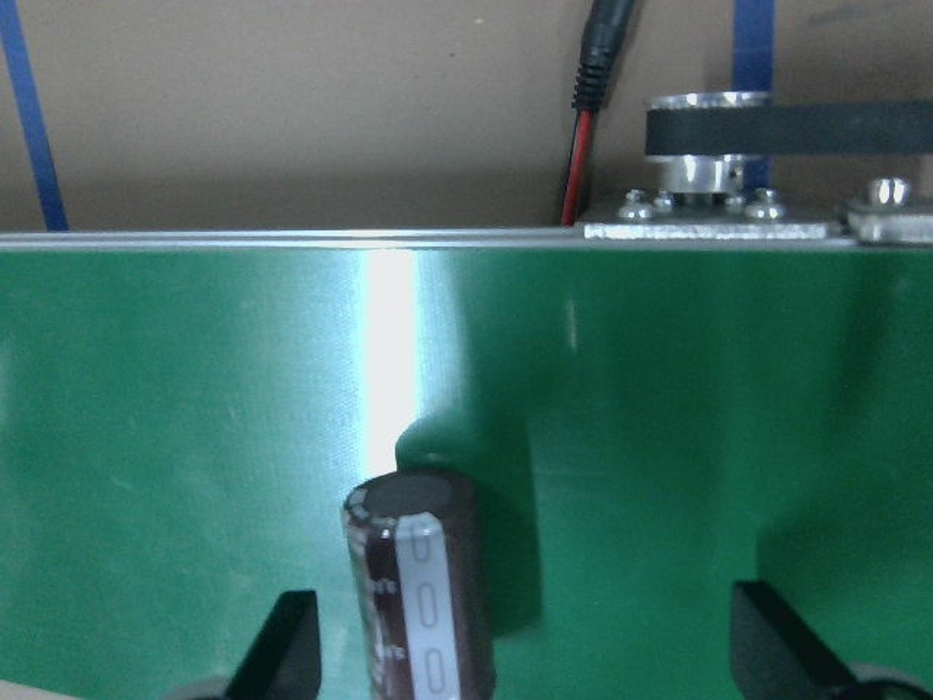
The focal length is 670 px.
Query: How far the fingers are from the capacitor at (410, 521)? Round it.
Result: About 0.04 metres
